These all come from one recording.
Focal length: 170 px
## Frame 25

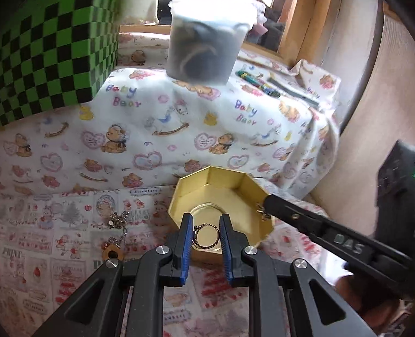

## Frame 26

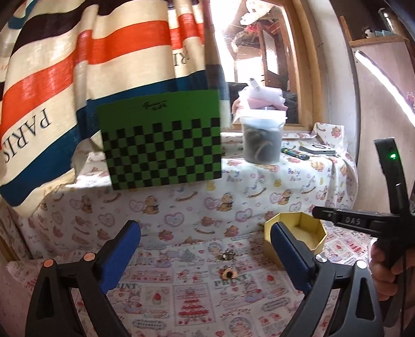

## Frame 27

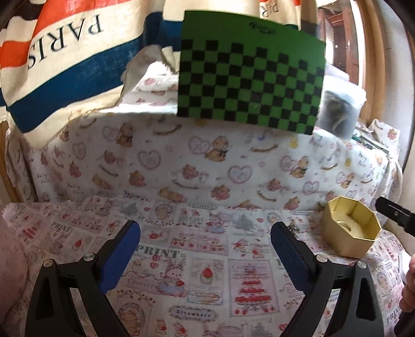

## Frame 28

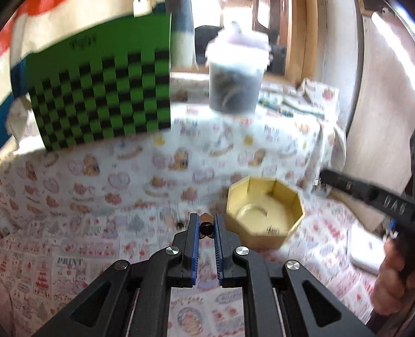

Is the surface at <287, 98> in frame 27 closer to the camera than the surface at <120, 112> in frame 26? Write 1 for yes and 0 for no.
1
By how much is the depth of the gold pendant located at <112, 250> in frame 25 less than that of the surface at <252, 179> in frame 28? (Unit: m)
0.140m.
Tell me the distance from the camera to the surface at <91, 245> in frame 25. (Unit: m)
0.146m.
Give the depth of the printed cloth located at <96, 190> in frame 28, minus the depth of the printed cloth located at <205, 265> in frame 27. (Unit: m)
0.056m.
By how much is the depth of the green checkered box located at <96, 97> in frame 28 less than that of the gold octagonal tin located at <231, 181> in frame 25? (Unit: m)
0.110m.
